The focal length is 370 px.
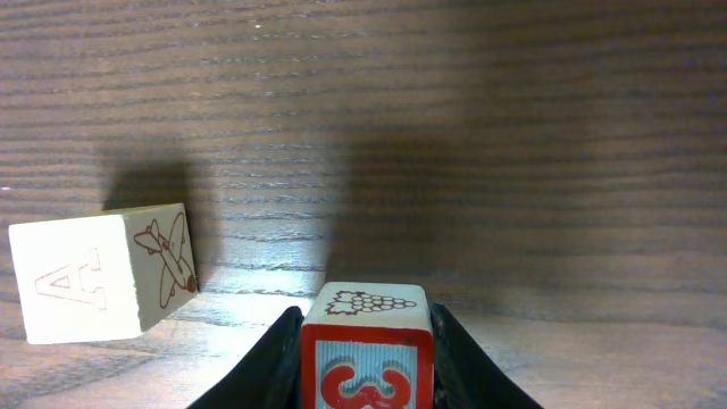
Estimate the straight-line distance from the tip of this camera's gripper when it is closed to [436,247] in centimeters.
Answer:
3.4

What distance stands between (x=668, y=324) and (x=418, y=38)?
0.107 metres

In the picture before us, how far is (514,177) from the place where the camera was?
0.104 meters

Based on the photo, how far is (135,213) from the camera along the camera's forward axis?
0.091 meters

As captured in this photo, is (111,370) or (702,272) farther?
(111,370)

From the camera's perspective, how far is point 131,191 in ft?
0.379

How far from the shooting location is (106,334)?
0.087 meters

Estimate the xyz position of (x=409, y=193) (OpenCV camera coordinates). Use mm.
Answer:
(14, -3, 107)

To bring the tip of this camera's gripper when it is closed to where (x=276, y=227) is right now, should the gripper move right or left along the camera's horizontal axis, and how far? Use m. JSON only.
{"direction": "left", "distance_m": 0.025}

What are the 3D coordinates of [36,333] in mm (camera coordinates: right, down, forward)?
(-79, 32, 89)

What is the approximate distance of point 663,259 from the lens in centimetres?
10.2

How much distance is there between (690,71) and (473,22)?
0.191ft

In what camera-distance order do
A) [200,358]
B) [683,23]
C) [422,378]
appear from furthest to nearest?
[200,358] → [683,23] → [422,378]

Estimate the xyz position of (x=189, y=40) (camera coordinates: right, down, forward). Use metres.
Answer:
(-0.051, -0.049, 0.109)

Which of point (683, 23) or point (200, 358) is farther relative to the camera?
point (200, 358)

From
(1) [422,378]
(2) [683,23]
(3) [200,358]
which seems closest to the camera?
(1) [422,378]

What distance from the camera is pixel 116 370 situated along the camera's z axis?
122 millimetres

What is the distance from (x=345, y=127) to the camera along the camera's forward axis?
0.107m

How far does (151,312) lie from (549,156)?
0.371 feet

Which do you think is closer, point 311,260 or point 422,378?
point 422,378

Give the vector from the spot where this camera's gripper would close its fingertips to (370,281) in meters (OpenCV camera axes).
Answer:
(0.003, -0.011, 0.016)

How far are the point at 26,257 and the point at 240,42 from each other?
78 mm

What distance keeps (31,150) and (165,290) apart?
7.0cm

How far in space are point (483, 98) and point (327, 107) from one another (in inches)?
1.73

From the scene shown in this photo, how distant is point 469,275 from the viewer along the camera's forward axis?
10.8 cm

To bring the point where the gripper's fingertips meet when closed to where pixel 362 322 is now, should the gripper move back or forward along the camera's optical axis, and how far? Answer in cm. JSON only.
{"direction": "back", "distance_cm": 1.8}

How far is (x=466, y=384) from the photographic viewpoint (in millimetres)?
62
